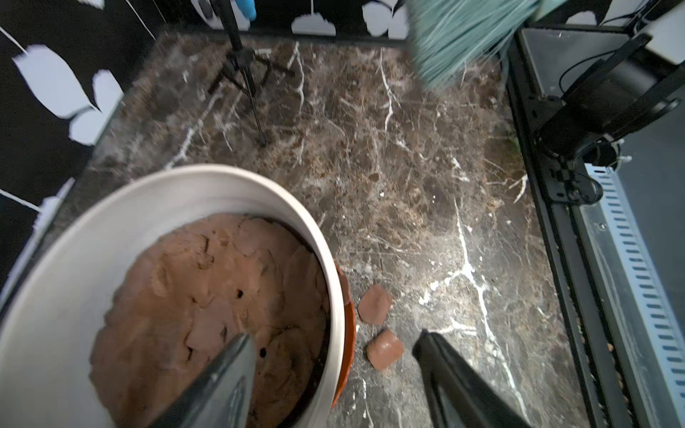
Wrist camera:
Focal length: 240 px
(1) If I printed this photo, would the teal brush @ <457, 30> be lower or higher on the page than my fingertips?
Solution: higher
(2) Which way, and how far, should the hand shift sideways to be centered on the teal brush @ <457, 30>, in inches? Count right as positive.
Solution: +2.3
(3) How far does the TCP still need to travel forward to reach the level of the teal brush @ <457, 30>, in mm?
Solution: 76
